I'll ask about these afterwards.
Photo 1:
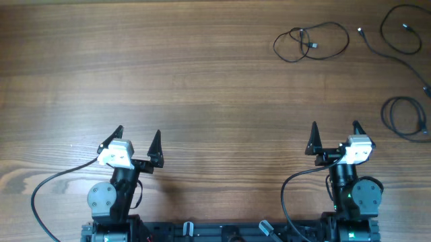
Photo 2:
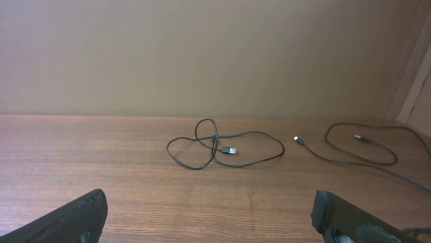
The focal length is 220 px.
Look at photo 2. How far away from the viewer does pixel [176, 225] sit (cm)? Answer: 30.6
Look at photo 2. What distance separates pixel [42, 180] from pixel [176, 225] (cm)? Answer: 26.7
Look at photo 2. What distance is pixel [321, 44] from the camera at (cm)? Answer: 55.4
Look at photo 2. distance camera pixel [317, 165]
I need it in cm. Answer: 43.2
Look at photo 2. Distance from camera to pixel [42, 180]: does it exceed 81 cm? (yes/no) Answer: no
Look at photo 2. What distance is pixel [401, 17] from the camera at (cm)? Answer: 52.4
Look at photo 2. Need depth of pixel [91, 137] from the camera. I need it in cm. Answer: 52.5
